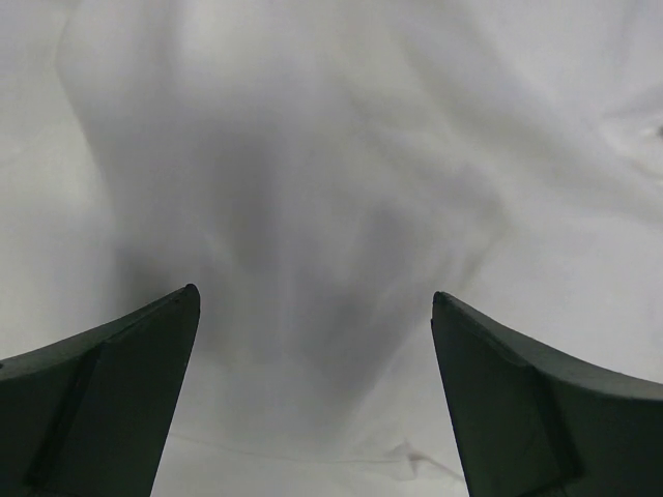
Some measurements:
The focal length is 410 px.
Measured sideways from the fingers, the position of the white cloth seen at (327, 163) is 0.004 meters to the right.
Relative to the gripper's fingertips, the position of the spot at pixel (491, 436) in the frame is lower.
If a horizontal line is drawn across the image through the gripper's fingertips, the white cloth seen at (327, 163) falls above it.
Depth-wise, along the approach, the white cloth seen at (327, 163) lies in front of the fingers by 0.051 meters.
